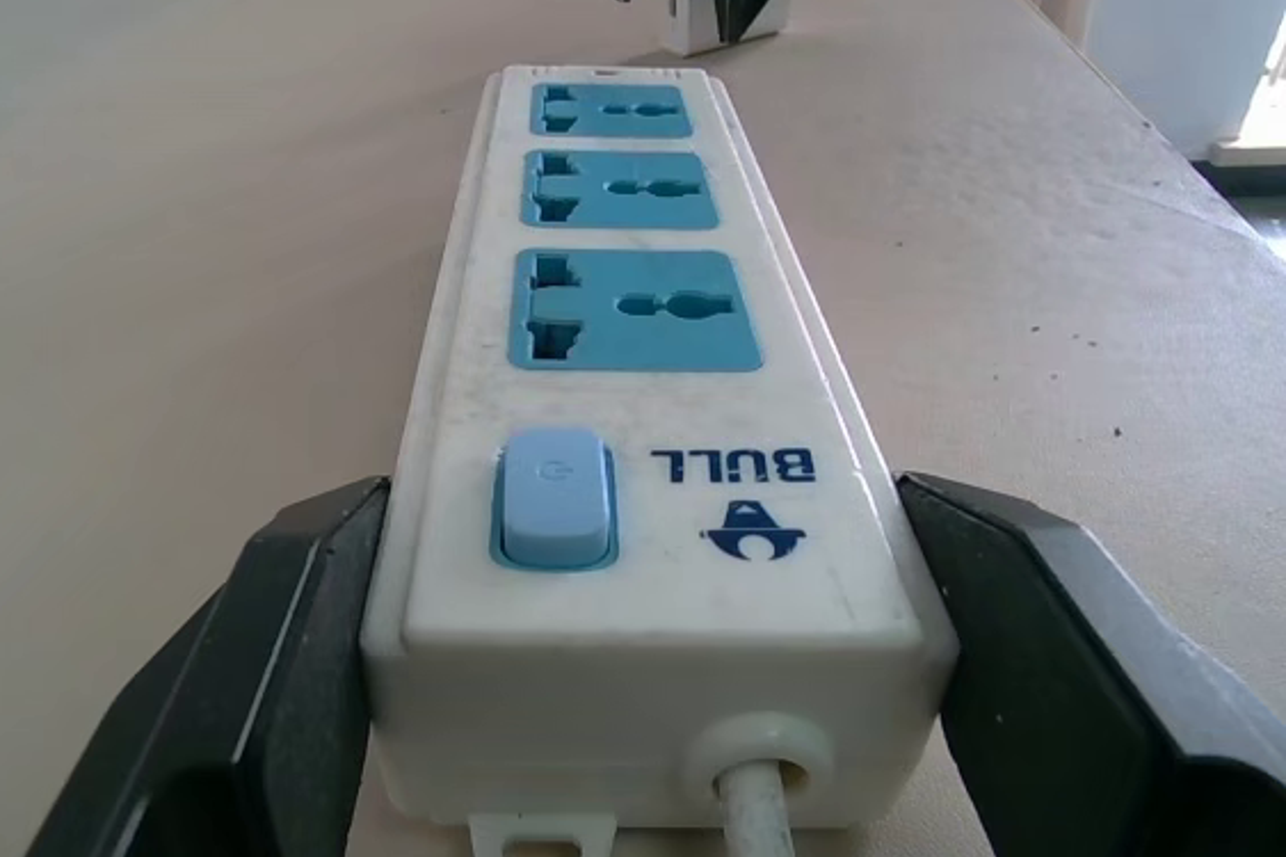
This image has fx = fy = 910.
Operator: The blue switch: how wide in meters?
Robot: 0.012 m
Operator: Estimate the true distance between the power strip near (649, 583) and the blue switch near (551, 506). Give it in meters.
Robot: 0.012 m
